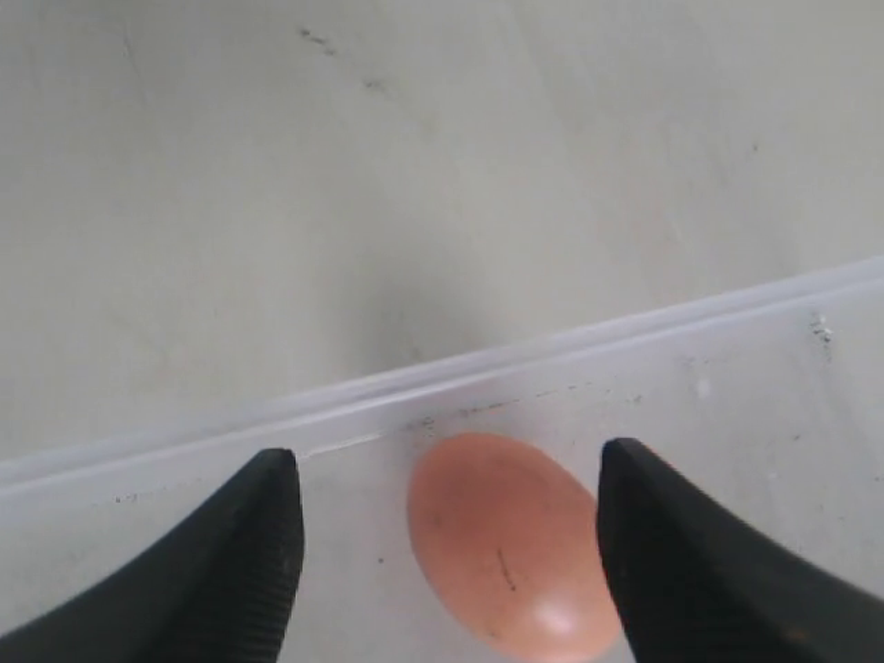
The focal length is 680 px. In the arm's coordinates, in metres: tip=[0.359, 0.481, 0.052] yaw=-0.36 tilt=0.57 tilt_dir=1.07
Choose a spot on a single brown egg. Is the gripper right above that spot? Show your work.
Single brown egg: pixel (508, 544)
Where the gripper would land: (428, 484)
Gap right in the image ≈ 0.016 m
Gap up in the image ≈ -0.012 m
Image right, in the arm's axes = (cos(yaw), sin(yaw)) = (cos(-0.36), sin(-0.36)) = (0.936, -0.352)
Image up, in the arm's axes = (-sin(yaw), cos(yaw)) = (0.352, 0.936)
Move = gap right × image right + gap up × image up = 0.016 × (0.936, -0.352) + (-0.012) × (0.352, 0.936) = (0.011, -0.017) m
New position = tip + move = (0.359, 0.481) + (0.011, -0.017) = (0.370, 0.464) m
Length of the move = √(0.011² + (-0.017)²) = 0.02025 m
Lined up (within 0.02 m)? 0.02025 ≥ 0.02, so no
